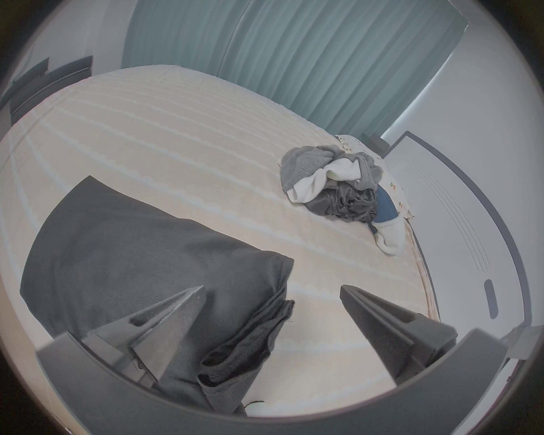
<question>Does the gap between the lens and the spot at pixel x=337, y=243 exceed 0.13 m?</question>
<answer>yes</answer>
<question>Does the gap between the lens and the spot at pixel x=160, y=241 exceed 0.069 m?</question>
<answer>yes</answer>
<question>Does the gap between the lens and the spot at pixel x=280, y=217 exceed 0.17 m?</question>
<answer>yes</answer>
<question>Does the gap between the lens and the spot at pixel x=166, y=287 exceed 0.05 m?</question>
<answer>yes</answer>
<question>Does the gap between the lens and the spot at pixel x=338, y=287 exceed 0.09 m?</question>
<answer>yes</answer>
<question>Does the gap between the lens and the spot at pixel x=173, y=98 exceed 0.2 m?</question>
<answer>yes</answer>
